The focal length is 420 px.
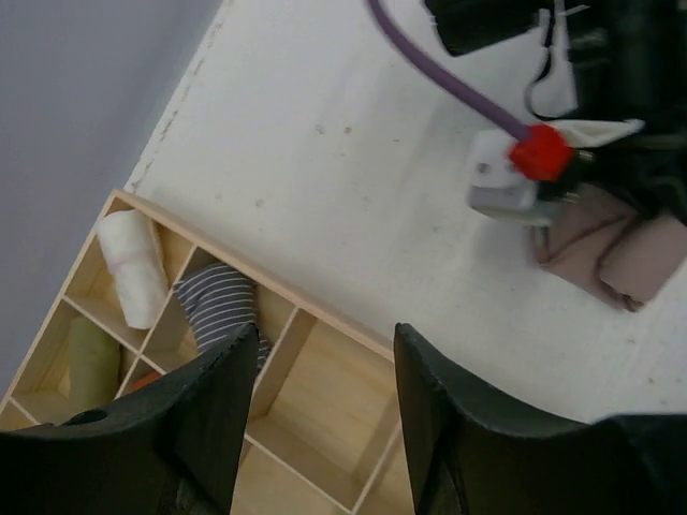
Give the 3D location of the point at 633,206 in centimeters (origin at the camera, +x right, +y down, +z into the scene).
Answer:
(19.4, -3.7, 28.3)

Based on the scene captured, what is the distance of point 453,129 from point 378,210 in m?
0.10

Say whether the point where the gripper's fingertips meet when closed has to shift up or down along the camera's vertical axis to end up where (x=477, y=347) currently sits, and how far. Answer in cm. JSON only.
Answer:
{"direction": "down", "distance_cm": 4.3}

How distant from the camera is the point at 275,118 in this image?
408 mm

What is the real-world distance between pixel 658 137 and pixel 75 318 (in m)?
0.47

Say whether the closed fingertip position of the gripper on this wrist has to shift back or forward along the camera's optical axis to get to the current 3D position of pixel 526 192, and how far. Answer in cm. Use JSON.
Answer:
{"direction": "forward", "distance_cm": 4.3}

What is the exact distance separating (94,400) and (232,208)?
0.21m

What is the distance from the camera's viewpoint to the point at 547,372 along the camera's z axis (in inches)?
12.30

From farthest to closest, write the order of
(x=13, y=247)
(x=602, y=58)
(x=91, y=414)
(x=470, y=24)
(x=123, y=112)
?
(x=123, y=112)
(x=13, y=247)
(x=470, y=24)
(x=602, y=58)
(x=91, y=414)

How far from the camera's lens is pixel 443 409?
0.258 ft

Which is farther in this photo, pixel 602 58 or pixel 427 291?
pixel 427 291

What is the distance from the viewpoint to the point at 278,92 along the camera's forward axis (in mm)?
411

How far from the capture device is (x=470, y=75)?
0.36 metres

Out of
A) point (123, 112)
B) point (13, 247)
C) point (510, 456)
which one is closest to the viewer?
point (510, 456)

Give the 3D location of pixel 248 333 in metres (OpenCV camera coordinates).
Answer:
(-0.032, 0.023, 0.132)

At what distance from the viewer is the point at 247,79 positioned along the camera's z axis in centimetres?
42.4

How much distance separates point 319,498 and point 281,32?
1.428ft

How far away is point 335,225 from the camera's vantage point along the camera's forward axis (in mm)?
375

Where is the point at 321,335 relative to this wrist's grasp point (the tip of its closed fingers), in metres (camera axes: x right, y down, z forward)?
(-0.017, 0.039, 0.211)

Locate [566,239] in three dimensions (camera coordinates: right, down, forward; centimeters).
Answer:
(16.3, -1.6, 31.4)

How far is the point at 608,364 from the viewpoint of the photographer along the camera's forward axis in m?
0.30

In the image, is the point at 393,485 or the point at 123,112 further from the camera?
the point at 123,112

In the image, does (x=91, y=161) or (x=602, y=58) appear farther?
(x=91, y=161)

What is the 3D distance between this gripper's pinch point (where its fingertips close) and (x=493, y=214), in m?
0.12

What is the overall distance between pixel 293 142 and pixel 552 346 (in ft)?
0.94

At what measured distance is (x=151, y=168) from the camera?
442 mm

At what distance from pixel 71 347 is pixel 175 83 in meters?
0.29
